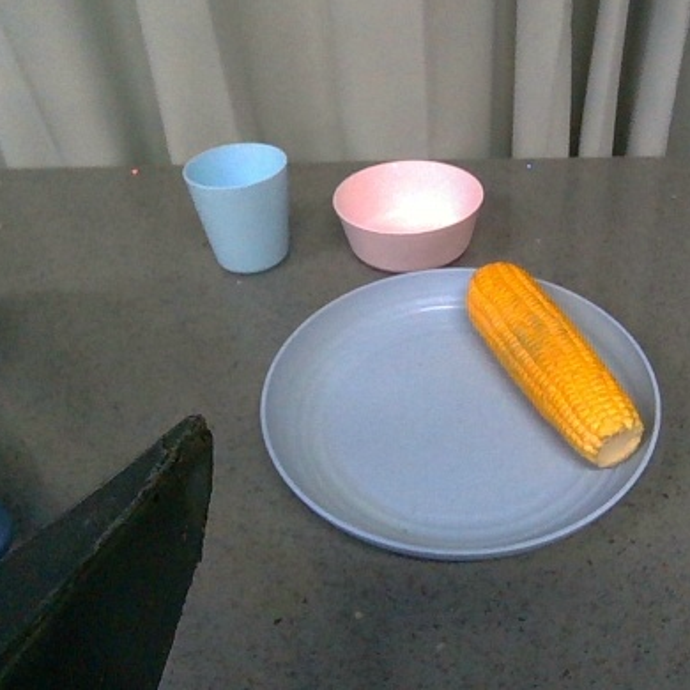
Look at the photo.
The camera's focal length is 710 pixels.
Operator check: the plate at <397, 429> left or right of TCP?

Left

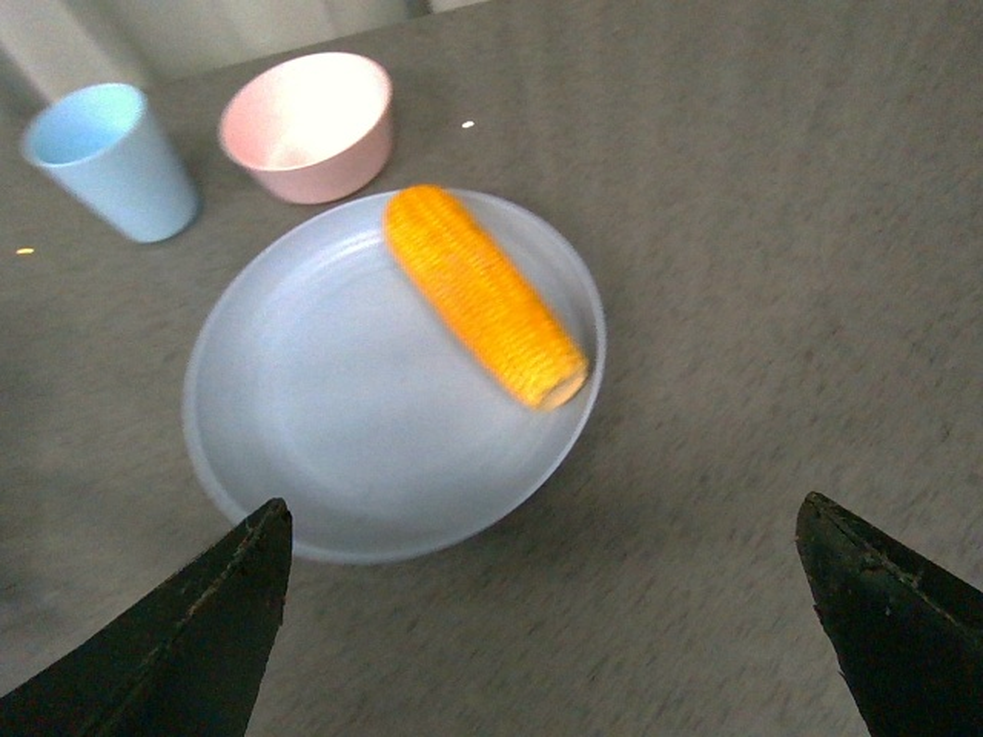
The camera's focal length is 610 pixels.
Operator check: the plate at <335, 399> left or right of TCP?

Left

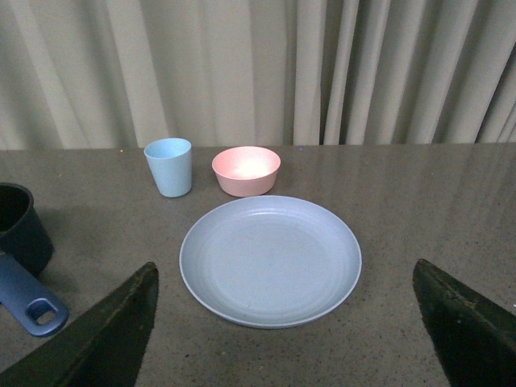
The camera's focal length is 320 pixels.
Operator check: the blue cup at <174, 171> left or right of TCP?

Left

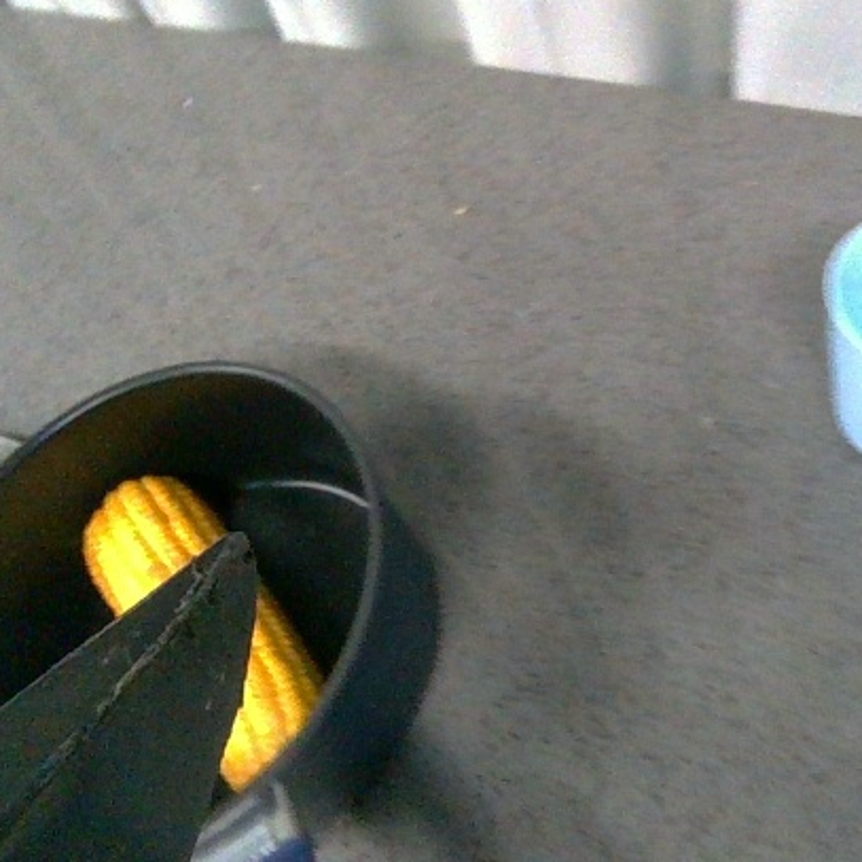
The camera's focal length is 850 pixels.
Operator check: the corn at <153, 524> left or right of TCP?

Left

